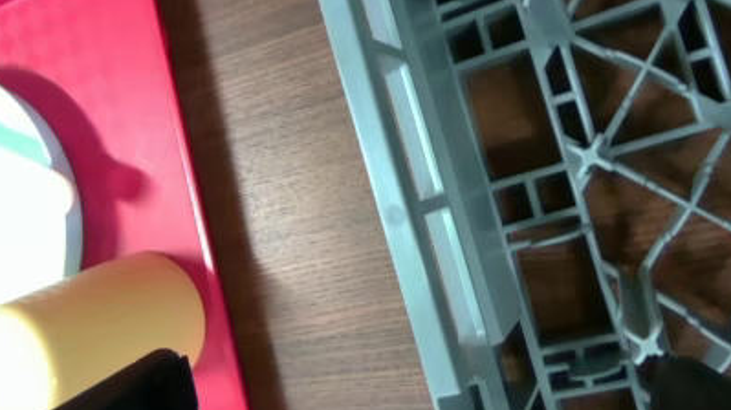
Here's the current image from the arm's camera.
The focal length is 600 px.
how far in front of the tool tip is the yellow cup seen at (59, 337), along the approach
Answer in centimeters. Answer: Around 12.1 centimeters forward.
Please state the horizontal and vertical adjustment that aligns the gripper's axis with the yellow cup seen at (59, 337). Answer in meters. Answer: It's 0.152 meters to the left and 0.097 meters down.
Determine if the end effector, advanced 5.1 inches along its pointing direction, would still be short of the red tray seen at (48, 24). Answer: yes
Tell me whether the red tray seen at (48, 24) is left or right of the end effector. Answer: Looks like left.
